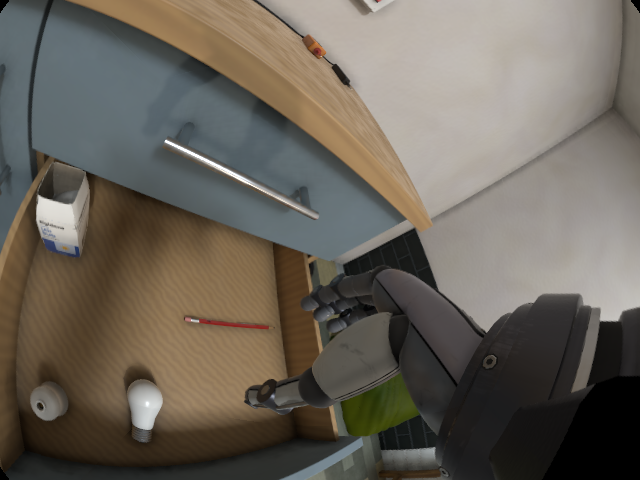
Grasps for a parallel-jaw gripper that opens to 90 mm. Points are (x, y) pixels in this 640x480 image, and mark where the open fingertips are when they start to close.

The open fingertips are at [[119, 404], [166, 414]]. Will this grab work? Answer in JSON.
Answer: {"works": true}

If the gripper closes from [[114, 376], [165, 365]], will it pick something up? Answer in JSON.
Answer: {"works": false, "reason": "slips"}

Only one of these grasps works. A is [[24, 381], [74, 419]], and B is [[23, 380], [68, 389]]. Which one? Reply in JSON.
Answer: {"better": "A", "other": "slips"}

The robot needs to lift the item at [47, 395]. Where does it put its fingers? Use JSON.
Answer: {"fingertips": [[35, 377], [62, 424]]}

